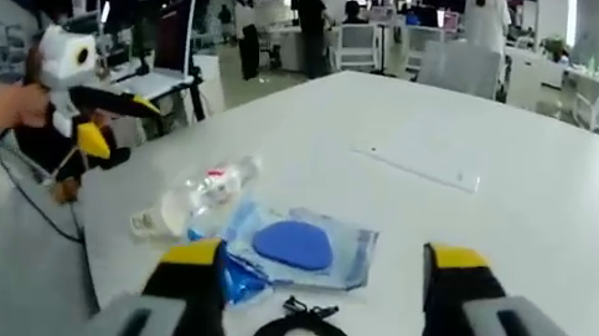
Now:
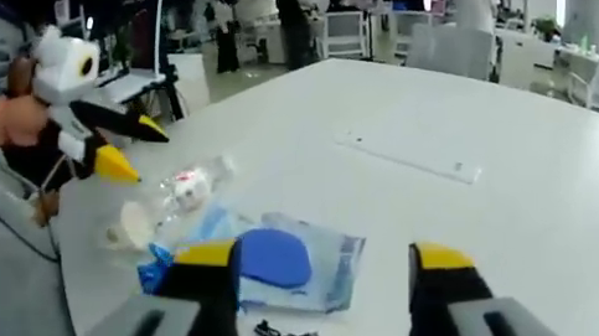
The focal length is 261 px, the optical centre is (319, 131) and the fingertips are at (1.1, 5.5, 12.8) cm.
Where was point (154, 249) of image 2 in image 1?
[191, 235]
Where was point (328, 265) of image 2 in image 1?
[347, 252]
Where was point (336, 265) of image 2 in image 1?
[354, 253]
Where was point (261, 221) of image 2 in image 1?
[288, 214]
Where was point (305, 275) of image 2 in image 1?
[327, 260]
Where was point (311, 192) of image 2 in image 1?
[331, 192]
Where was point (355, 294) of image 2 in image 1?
[371, 277]
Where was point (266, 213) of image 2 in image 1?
[292, 208]
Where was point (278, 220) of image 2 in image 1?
[302, 214]
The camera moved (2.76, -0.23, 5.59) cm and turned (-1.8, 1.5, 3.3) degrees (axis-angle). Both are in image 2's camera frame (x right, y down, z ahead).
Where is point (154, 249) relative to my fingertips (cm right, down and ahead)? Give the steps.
Same point in image 1: (191, 235)
Lens distortion: too large to triangulate
Estimated depth ≈ 24.1 cm
Right of the camera ≈ -19.7 cm
Down from the camera ≈ 14.1 cm
Offset = (right, down, depth) − fingertips = (-19.7, 14.1, 24.1) − (1.1, 5.5, 12.8) = (-20.8, 8.6, 11.3) cm
Would the fingertips close on that exact spot? no
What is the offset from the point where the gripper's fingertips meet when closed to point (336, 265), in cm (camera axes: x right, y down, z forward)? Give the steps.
Same point in image 1: (354, 253)
Lens distortion: too large to triangulate
Estimated depth ≈ 25.4 cm
Right of the camera ≈ 1.9 cm
Down from the camera ≈ 14.5 cm
Offset = (right, down, depth) − fingertips = (1.9, 14.5, 25.4) − (1.1, 5.5, 12.8) = (0.8, 9.0, 12.6) cm
Would the fingertips close on that exact spot? no
